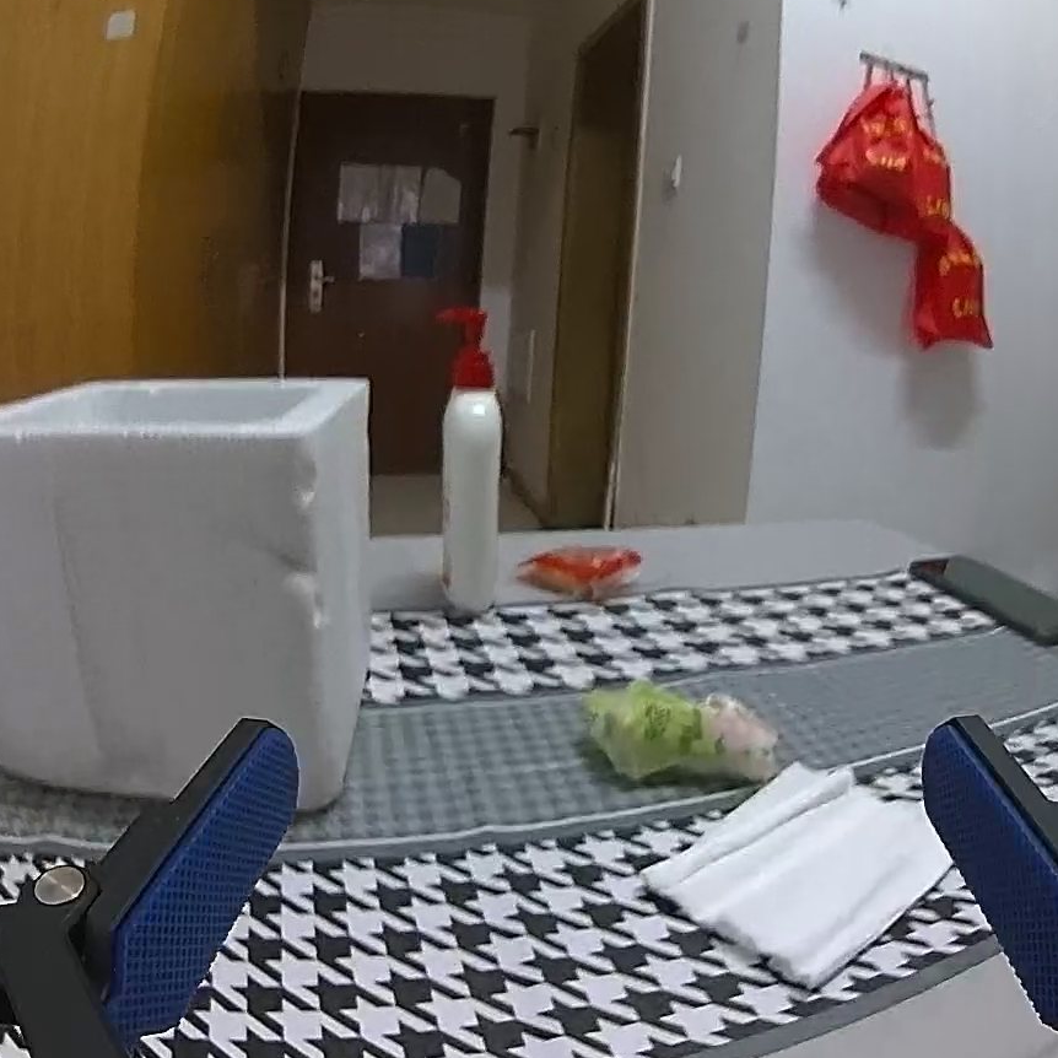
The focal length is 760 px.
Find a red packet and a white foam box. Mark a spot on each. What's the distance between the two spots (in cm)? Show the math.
Red packet: at (581, 570), depth ~ 54.6 cm
White foam box: at (155, 588), depth ~ 24.5 cm
Gap in the image plane ~ 15.1 cm
Depth gap = 54.6 - 24.5 = 30.1 cm
Straight-line distance = sqrt(gap in the image plane**2 + depth gap**2) = sqrt(15.1**2 + 30.1**2) = 33.7 cm
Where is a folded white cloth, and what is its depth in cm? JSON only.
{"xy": [805, 864], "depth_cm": 26.9}
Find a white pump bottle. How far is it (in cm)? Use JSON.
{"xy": [470, 496], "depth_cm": 48.7}
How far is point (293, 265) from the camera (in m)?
3.552
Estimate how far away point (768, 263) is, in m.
1.499
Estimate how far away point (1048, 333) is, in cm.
178.8
